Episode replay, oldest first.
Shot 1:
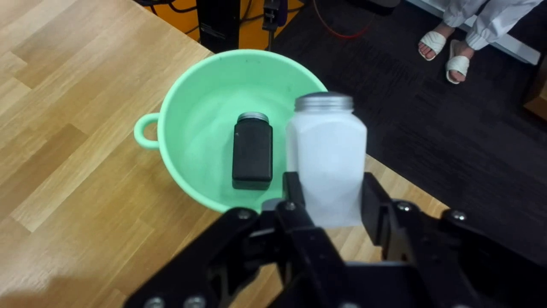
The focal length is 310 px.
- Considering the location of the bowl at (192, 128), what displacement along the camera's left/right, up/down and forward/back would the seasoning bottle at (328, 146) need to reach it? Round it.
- left 11 centimetres, up 2 centimetres, forward 16 centimetres
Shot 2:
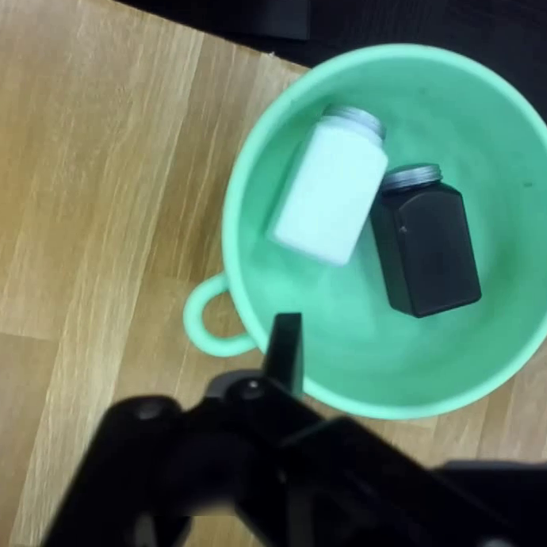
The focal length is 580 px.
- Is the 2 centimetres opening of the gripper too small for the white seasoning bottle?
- yes
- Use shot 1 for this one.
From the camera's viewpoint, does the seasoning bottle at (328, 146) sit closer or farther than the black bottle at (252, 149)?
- closer
